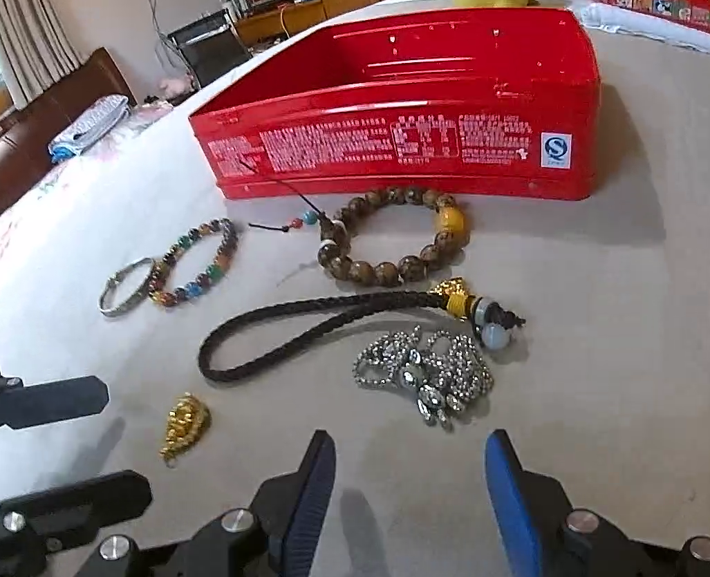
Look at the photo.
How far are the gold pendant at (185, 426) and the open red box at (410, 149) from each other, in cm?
17.1 cm
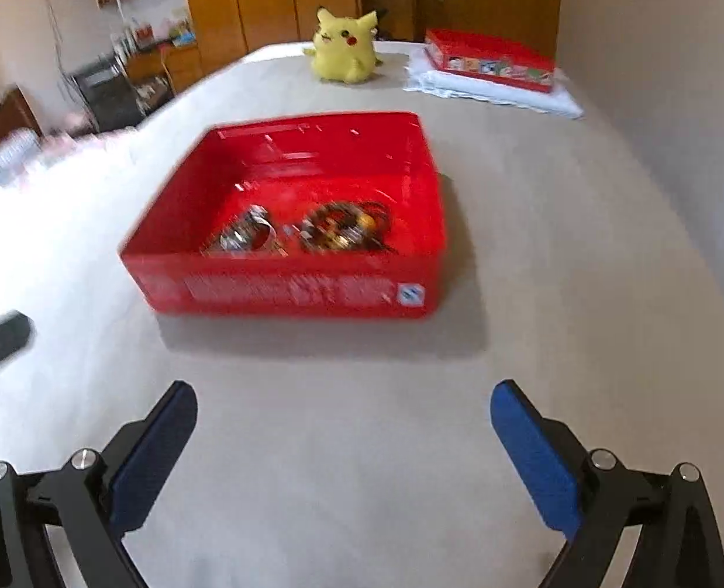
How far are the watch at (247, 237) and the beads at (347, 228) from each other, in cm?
9.1 cm
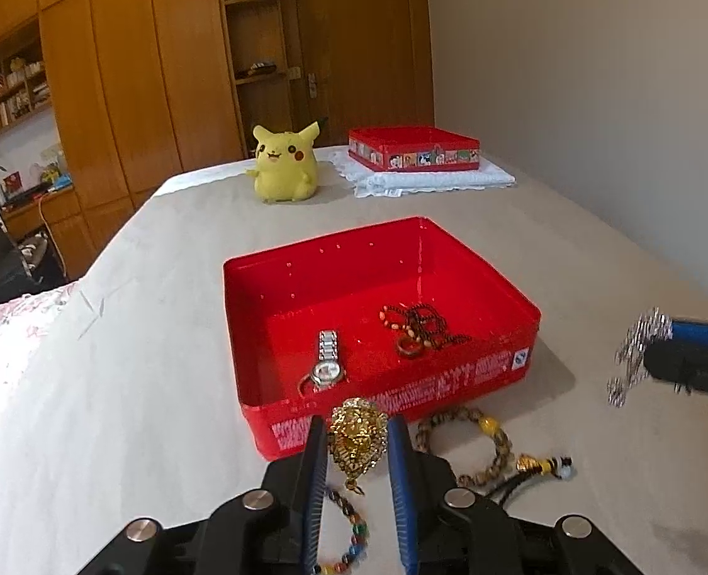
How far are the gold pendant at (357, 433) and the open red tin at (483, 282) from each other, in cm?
29.3 cm
